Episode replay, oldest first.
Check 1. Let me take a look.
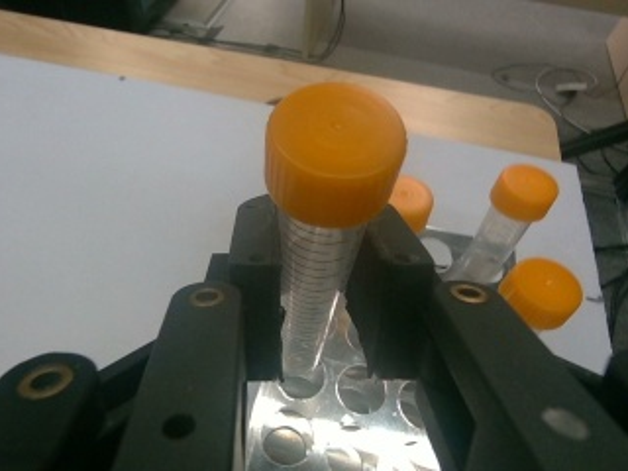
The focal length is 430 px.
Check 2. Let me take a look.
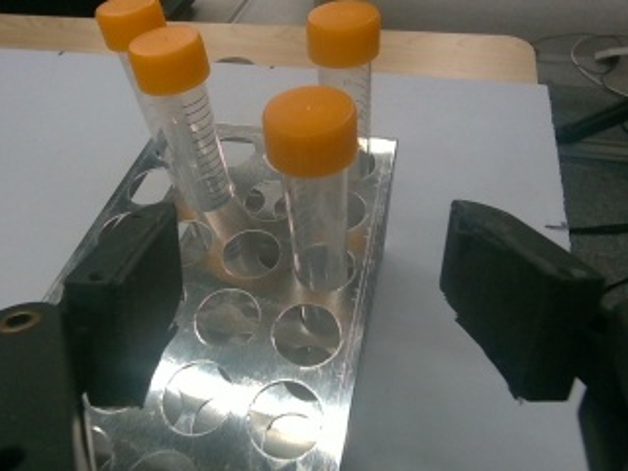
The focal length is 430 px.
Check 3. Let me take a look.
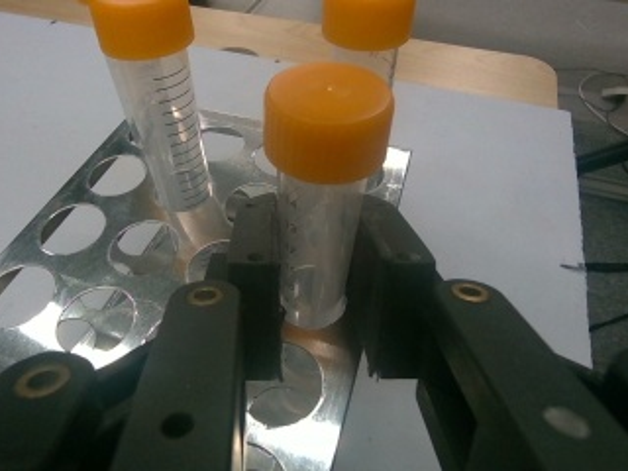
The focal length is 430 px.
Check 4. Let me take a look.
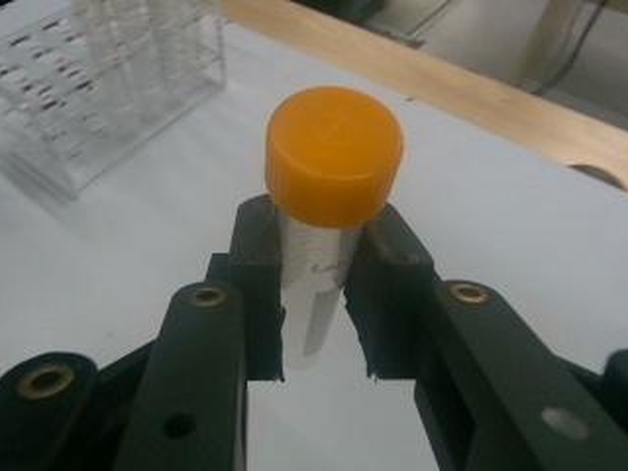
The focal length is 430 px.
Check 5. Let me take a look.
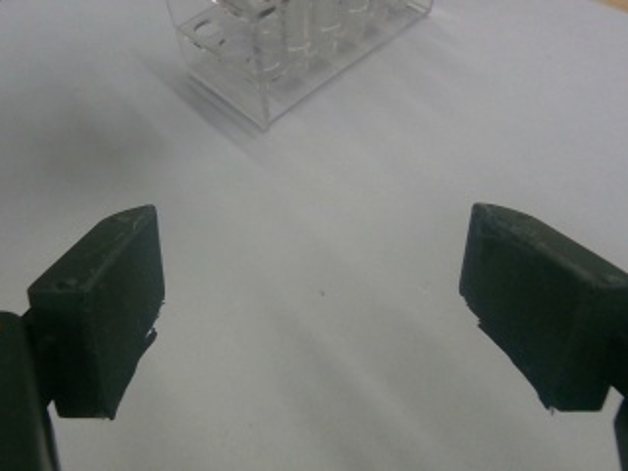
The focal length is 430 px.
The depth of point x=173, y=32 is 1 ft.
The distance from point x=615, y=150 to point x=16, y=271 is 1 ft.
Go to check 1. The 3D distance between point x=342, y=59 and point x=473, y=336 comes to 6 ft.
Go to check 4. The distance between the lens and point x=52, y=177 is 1 ft.
